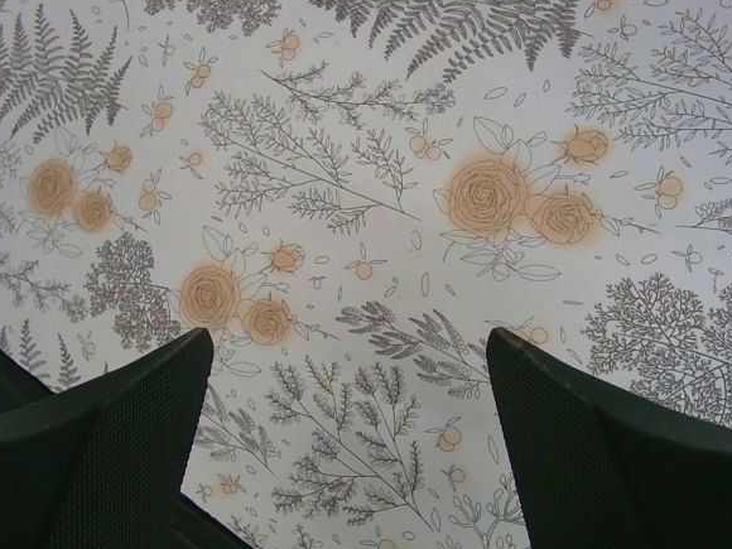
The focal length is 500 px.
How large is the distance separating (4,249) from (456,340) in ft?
1.03

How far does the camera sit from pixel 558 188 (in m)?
0.26

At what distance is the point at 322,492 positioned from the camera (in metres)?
0.27

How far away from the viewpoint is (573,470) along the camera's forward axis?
0.305ft

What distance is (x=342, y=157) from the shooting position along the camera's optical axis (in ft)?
0.94

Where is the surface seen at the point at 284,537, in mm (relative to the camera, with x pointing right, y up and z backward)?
(-45, -146, -272)

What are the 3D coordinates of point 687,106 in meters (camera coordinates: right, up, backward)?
(0.160, 0.084, -0.249)

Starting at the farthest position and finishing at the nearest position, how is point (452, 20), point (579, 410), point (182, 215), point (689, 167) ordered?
point (182, 215) > point (452, 20) > point (689, 167) > point (579, 410)

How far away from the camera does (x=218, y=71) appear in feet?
1.02

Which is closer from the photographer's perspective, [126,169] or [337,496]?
[337,496]

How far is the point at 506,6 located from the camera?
27.5 centimetres

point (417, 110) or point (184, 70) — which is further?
point (184, 70)

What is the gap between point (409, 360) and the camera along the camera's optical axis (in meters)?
0.27

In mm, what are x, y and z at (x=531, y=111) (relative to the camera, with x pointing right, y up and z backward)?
(89, 87, -266)

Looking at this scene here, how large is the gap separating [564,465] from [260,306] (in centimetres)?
21.8

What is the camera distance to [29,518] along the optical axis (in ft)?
0.21

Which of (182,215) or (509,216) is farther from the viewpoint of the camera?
(182,215)

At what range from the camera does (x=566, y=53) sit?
0.870 feet

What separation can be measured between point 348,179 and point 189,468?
194mm

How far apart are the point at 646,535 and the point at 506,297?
19.4 cm

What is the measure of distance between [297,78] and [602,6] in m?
0.17

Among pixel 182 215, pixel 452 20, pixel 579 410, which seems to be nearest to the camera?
pixel 579 410
